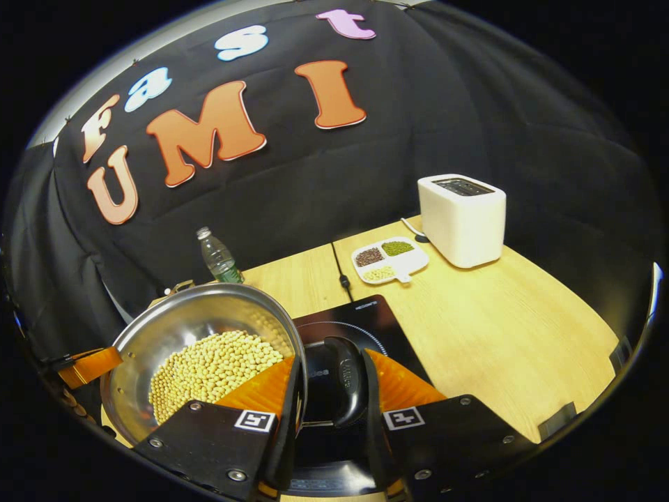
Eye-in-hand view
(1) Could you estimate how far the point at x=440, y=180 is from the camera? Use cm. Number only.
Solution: 44
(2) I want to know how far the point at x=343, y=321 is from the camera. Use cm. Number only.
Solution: 33
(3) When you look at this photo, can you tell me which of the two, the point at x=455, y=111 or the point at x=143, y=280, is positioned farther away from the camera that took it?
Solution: point at x=143, y=280
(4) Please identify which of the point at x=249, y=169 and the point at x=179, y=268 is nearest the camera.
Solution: point at x=249, y=169
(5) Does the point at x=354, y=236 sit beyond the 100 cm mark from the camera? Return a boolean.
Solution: False
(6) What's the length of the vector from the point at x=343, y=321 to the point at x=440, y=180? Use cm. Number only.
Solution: 39
